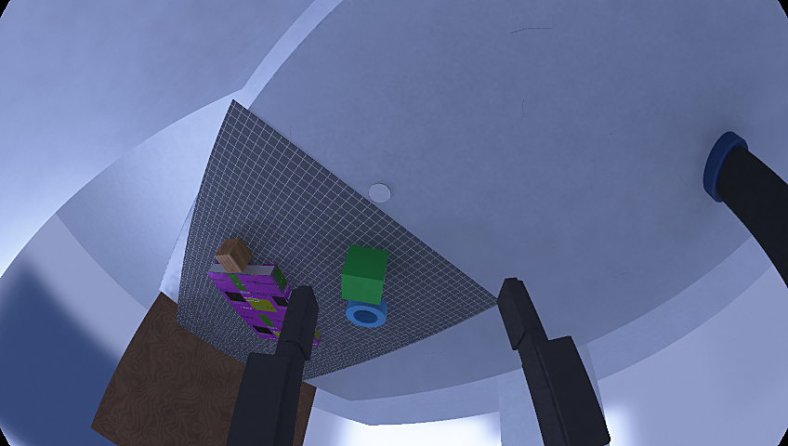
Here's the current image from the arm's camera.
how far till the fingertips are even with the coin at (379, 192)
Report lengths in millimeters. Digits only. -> 121
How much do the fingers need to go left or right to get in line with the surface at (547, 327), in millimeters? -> 234 right
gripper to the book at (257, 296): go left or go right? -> left
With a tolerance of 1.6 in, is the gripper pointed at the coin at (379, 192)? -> yep
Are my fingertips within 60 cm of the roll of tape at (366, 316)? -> yep
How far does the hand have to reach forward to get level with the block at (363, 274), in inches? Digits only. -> 3.6
